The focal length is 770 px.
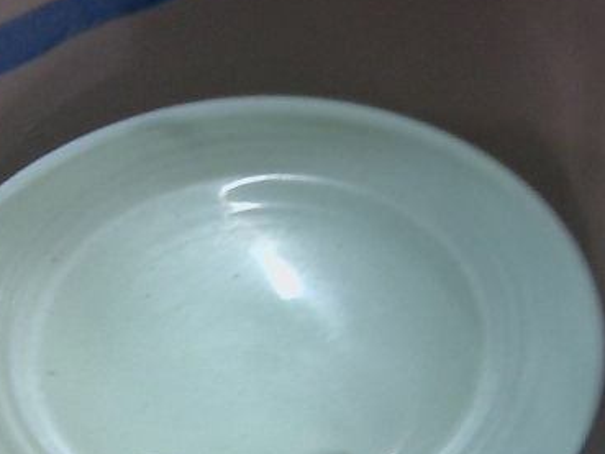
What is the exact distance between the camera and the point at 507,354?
0.231 m

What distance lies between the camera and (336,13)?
18.8 cm

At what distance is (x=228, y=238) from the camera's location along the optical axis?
0.696ft

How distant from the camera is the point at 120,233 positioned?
208 millimetres

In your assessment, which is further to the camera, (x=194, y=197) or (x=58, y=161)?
(x=194, y=197)

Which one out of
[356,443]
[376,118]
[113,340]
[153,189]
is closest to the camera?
[376,118]

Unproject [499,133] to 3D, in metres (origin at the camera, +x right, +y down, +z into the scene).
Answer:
(0.053, -0.025, 0.207)

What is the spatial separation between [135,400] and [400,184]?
0.359ft

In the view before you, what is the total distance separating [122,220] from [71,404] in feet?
0.229

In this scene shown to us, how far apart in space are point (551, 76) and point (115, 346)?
0.474 ft

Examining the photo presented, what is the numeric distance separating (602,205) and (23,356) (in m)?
0.174

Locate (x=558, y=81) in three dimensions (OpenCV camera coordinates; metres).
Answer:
(0.067, -0.038, 0.200)

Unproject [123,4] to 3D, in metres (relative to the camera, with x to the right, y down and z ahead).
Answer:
(-0.041, -0.051, 0.185)

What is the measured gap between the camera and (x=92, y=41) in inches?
7.44

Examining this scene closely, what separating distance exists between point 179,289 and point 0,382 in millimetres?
60

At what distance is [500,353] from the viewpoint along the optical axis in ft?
0.758

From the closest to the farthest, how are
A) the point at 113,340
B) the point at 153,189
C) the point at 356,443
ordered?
the point at 153,189, the point at 113,340, the point at 356,443

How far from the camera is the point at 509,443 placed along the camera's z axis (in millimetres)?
246

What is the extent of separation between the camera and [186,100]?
0.197m

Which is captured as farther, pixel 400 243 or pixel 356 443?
pixel 356 443

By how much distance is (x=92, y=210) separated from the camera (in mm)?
200

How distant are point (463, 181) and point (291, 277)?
0.191 feet

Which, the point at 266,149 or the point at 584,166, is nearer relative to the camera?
the point at 266,149
